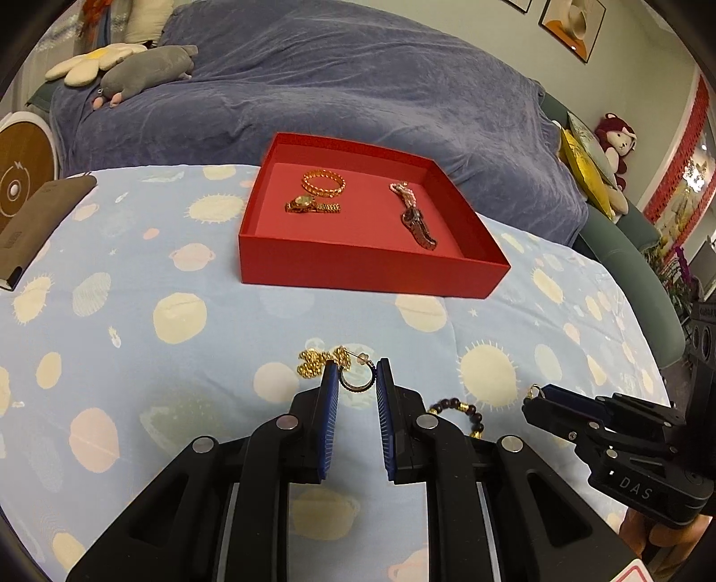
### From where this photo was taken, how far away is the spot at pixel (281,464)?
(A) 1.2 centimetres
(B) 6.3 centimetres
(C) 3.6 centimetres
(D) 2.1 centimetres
(B) 6.3 centimetres

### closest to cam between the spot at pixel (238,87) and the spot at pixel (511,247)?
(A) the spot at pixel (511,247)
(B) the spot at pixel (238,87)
(A) the spot at pixel (511,247)

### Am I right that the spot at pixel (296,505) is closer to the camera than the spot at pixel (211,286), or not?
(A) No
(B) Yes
(B) Yes

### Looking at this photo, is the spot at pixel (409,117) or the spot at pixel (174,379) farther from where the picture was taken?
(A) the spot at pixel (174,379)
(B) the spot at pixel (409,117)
(B) the spot at pixel (409,117)

